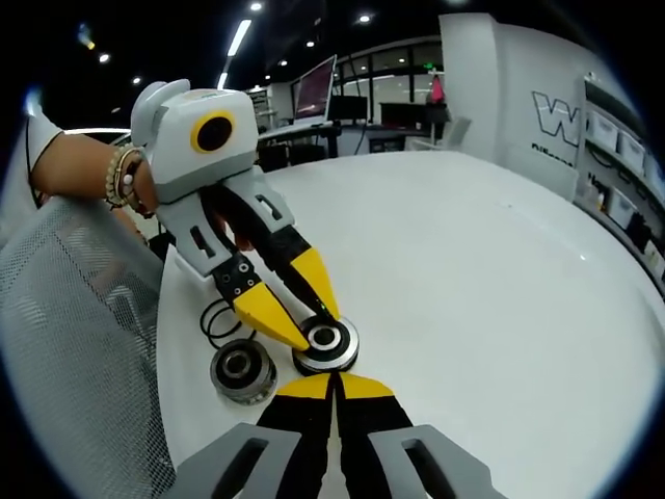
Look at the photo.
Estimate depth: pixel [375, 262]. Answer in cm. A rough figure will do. 21 centimetres.
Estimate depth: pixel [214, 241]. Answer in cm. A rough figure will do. 12 centimetres.
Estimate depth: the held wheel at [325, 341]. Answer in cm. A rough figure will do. 13 centimetres.
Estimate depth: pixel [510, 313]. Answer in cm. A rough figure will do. 15 centimetres.
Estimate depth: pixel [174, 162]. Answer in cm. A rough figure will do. 8 centimetres.
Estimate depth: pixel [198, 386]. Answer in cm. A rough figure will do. 12 centimetres.
